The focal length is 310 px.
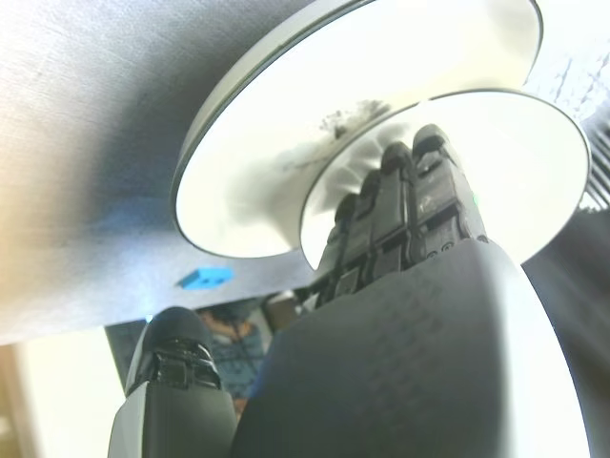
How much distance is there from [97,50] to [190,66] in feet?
0.086

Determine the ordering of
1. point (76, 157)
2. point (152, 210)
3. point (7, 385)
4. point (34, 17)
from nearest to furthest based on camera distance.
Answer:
point (34, 17) < point (76, 157) < point (152, 210) < point (7, 385)

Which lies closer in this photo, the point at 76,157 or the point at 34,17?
the point at 34,17

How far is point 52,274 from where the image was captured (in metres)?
0.164

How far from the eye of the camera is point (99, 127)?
0.106 metres

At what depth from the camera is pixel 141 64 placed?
0.095 metres

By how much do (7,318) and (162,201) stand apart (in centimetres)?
12.4

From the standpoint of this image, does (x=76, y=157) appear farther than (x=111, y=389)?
No

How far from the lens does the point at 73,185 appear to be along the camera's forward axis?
121mm

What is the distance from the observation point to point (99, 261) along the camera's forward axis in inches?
6.97

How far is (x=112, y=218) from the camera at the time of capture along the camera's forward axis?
0.151 metres

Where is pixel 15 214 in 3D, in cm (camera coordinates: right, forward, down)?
(-12.0, 11.8, -1.1)

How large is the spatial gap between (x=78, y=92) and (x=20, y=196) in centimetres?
5.1

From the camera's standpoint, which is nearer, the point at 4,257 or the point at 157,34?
the point at 157,34

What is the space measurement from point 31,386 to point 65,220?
16.93 inches

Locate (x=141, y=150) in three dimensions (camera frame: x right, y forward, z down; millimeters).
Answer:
(-73, 124, -37)

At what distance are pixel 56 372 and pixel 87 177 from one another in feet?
1.477

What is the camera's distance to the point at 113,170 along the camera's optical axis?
0.125 meters

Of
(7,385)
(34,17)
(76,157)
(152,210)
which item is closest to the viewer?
(34,17)

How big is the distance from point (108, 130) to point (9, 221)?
0.058 metres

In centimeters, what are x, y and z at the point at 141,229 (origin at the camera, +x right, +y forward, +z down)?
(-10.1, 17.1, -0.8)

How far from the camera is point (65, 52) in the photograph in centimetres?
8.2

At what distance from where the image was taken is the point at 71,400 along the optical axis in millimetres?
415
